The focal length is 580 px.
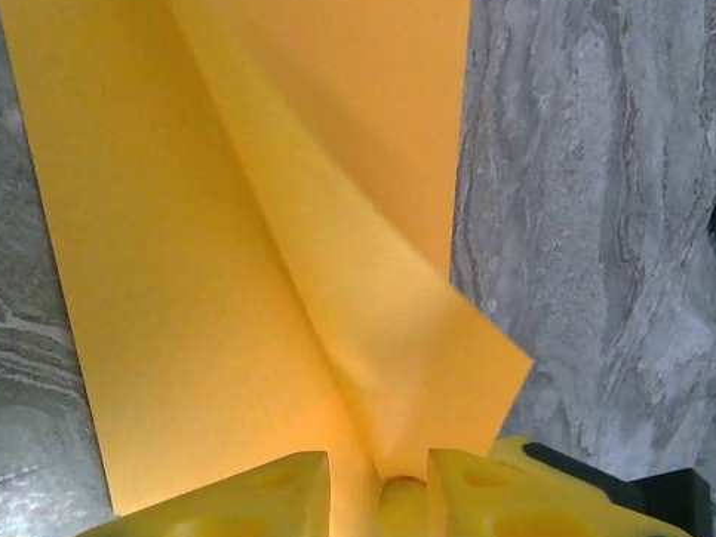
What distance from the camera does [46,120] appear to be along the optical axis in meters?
0.083

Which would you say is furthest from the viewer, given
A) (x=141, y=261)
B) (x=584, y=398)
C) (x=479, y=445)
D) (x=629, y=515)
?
(x=584, y=398)

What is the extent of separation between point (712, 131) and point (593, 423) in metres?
0.176

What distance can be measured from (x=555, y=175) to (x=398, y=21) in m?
0.098

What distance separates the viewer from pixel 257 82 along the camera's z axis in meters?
0.099

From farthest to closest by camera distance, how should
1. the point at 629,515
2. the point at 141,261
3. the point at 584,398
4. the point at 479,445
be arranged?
the point at 584,398
the point at 479,445
the point at 141,261
the point at 629,515

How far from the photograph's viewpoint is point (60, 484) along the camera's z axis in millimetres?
100

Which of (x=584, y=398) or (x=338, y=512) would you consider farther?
(x=584, y=398)

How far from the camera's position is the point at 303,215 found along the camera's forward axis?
0.115 metres

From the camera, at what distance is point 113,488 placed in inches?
4.23

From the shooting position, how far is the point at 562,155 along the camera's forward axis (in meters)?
0.199

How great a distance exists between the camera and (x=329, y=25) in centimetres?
11.2

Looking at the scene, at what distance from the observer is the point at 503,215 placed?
0.593 feet

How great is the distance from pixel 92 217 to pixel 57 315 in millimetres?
16

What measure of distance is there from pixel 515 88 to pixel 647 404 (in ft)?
0.954

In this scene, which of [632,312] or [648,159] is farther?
[632,312]

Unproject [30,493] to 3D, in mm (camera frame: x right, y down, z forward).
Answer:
(-54, 37, 97)

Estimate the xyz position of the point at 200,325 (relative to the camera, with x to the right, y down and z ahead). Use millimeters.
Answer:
(-30, 11, 110)

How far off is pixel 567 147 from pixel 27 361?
17.4cm

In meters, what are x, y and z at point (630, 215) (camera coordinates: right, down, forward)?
(0.125, -0.024, 0.263)

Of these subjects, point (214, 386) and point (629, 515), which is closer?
point (629, 515)

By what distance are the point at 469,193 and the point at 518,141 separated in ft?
0.088

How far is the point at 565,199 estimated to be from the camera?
8.27 inches
